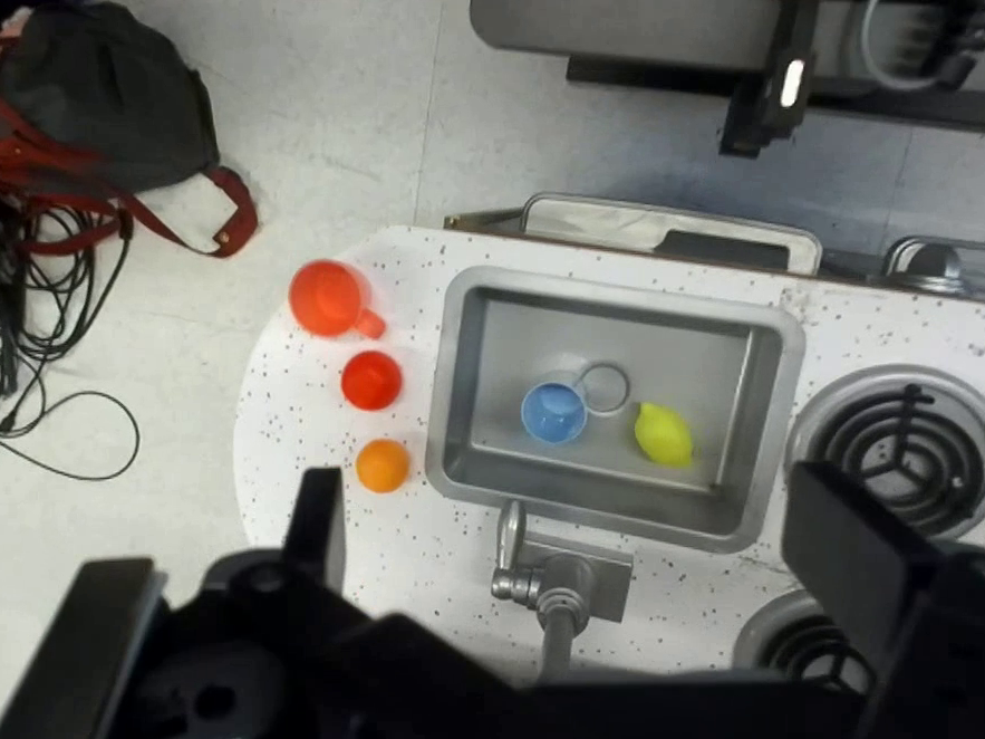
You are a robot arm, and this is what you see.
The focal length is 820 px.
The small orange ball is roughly 4.3 centimeters across.
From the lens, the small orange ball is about 62.3 centimeters away.
